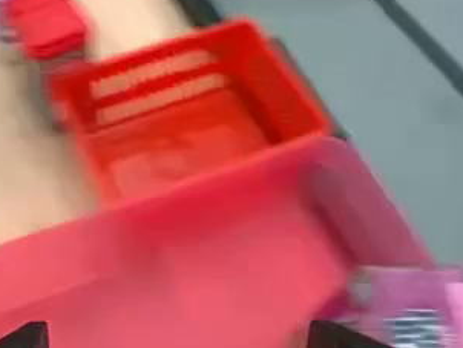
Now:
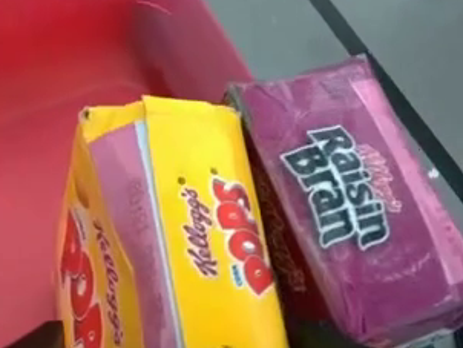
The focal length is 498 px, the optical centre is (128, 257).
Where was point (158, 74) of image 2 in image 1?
[324, 210]
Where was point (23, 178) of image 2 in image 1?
[223, 294]
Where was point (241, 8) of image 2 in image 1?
[358, 73]
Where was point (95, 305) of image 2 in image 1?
out of view
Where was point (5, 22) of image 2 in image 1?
[219, 187]
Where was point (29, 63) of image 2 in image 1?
[228, 207]
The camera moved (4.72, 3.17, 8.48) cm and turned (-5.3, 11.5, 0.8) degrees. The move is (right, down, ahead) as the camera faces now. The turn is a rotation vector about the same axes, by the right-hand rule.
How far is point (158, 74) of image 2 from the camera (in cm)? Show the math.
Match in image 1: (324, 210)
Lens distortion: small
Without the rotation = (324, 210) rotated by (5.3, -11.5, -0.8) degrees = (216, 165)
Parallax in y = 165 - 74 = 91 px
Pixels from centre = 165 - 257 = -92 px
Depth = (focal length × move down - pixels from centre × move ahead) / parallax = (498 × 3.17 - (-92) × 8.48) / 91 = (1578.66 - (-780.16)) / 91 = 2358.82 / 91 = 25.9 cm
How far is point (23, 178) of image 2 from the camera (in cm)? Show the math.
Match in image 1: (223, 294)
Lens distortion: small
Without the rotation = (223, 294) rotated by (5.3, -11.5, -0.8) degrees = (122, 247)
Parallax in x = 122 - 23 = 99 px
Pixels from centre = 122 - 128 = -6 px
Depth = (focal length × move right - pixels from centre × move ahead) / parallax = (498 × 4.72 - (-6) × 8.48) / 99 = (2350.56 - (-50.88)) / 99 = 2401.44 / 99 = 24.3 cm
